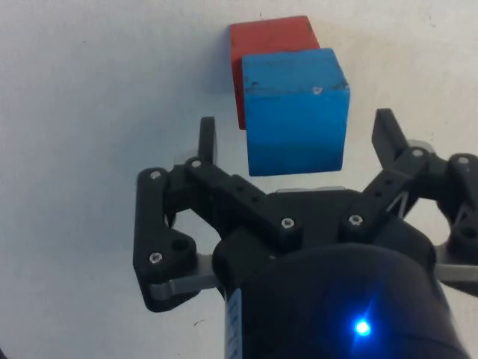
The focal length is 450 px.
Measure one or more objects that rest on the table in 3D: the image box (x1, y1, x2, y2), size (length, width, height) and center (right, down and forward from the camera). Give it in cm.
- blue cube: [242, 49, 350, 176], [4.9, 4.8, 10.2], [2.7, -5.4, 26.7] cm

